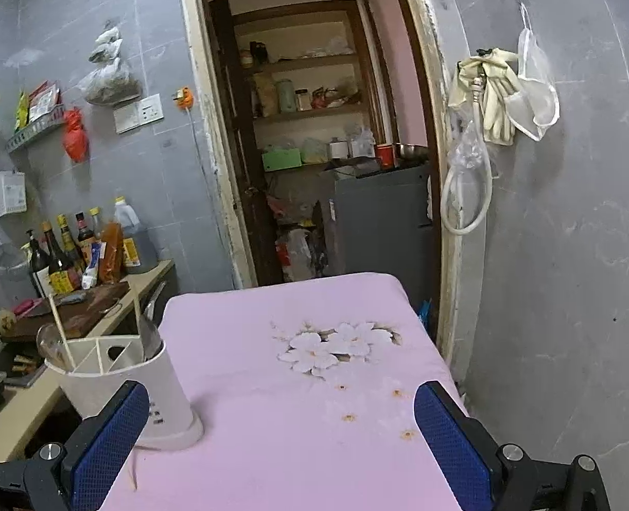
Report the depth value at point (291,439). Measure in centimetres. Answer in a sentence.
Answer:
The depth of point (291,439) is 30.4 cm.
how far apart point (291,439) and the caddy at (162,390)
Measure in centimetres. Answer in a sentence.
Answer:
The actual distance between point (291,439) and the caddy at (162,390) is close to 15.0 cm.
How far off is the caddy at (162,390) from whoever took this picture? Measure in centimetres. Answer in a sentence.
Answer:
From where the picture was taken, the caddy at (162,390) is about 27.8 cm away.
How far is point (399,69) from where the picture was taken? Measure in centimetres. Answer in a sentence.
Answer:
Relative to the camera, point (399,69) sits at a depth of 153.2 cm.
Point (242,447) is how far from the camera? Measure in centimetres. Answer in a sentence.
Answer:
Point (242,447) has a depth from the camera of 29.5 cm.
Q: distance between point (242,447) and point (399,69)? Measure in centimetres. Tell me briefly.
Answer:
Straight-line distance, point (242,447) to point (399,69): 187.0 cm.
